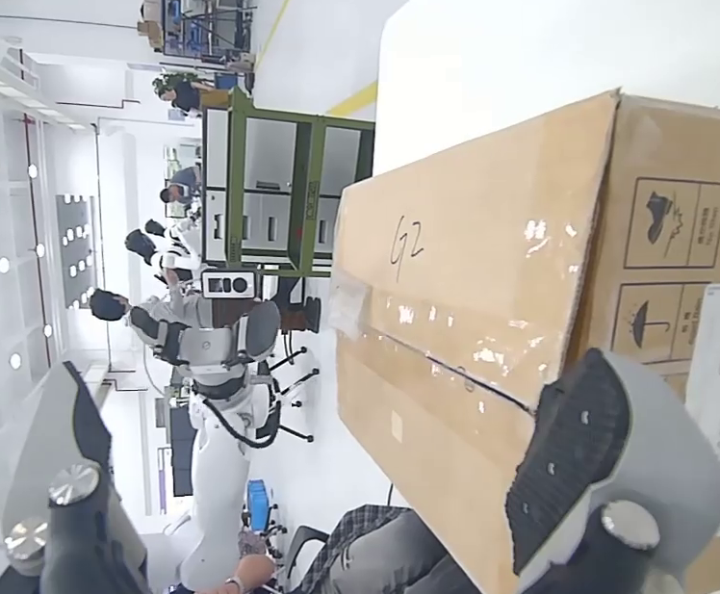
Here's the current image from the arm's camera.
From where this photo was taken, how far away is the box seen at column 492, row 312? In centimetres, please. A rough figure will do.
Around 24 centimetres.
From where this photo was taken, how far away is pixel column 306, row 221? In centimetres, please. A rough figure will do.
Around 184 centimetres.
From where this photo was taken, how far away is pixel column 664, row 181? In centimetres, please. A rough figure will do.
Around 18 centimetres.
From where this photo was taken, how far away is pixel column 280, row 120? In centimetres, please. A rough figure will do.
Around 179 centimetres.
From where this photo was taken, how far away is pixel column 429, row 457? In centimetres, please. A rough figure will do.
Around 30 centimetres.
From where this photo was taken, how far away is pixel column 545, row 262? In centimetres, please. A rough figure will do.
Around 20 centimetres.
